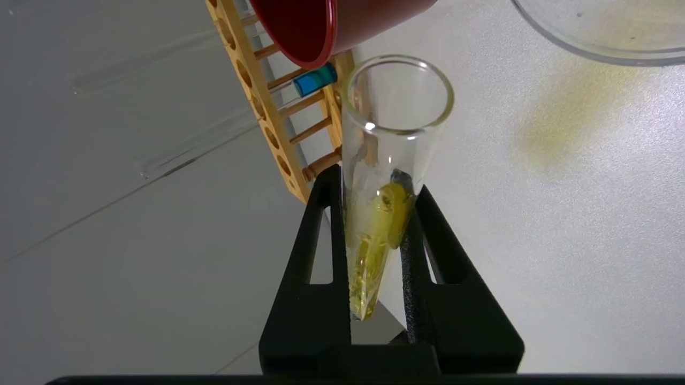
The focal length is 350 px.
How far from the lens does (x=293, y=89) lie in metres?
0.462

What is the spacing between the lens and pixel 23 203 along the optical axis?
41.8 centimetres

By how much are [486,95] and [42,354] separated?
663mm

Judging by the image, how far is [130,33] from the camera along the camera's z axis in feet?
1.318

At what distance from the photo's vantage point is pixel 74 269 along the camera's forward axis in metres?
0.475

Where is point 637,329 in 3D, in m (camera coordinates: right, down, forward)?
(0.169, 0.079, 0.194)

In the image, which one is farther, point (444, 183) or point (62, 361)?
point (62, 361)

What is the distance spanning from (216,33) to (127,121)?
0.528 ft

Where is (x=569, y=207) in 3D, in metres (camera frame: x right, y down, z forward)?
(0.128, 0.010, 0.190)

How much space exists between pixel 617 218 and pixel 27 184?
1.866 feet

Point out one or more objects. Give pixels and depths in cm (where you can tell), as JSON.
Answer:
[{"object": "yellow tube", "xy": [383, 176]}, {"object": "tabletop", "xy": [562, 240], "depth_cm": 20.7}]

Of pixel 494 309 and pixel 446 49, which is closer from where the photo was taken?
pixel 494 309

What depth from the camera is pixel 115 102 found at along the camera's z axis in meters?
0.425

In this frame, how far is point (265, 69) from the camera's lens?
0.495 m

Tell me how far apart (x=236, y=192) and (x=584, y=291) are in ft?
1.572

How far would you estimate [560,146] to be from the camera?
0.576 feet

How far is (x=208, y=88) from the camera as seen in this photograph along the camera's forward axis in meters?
0.474

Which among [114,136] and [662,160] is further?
[114,136]
